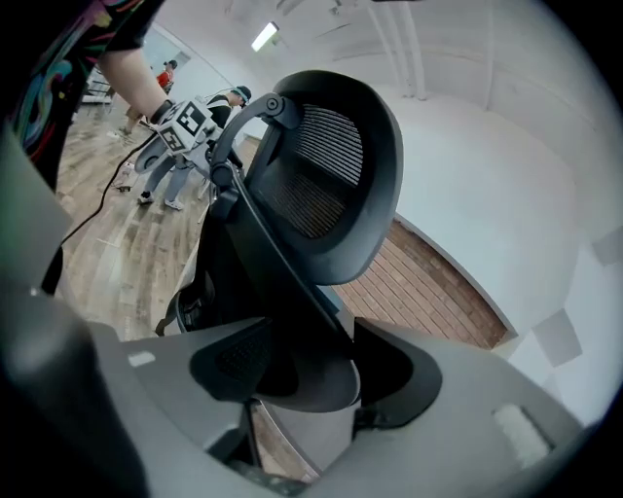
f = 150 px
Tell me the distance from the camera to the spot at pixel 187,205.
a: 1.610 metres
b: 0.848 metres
a
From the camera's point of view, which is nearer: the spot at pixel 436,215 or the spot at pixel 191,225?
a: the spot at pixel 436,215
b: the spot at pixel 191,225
a
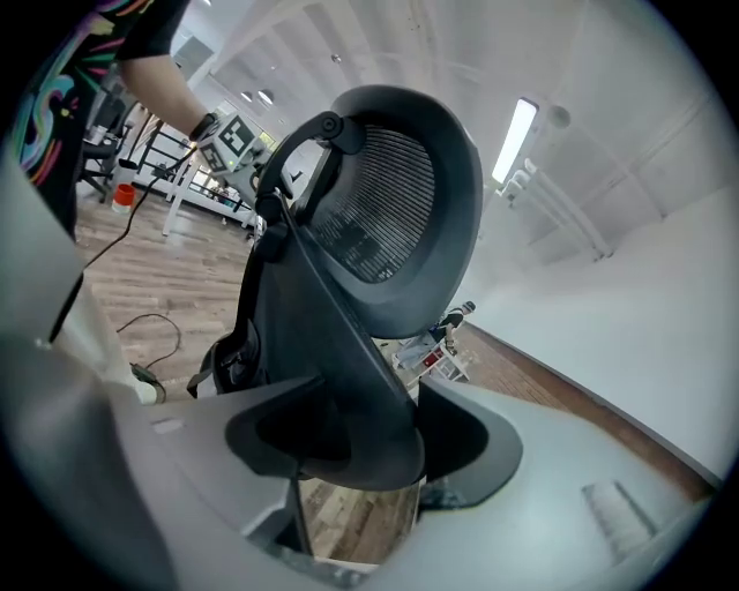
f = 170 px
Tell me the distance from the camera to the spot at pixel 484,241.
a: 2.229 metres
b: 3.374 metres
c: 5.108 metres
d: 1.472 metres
b
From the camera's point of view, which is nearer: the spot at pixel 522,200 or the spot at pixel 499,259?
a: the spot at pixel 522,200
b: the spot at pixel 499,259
a
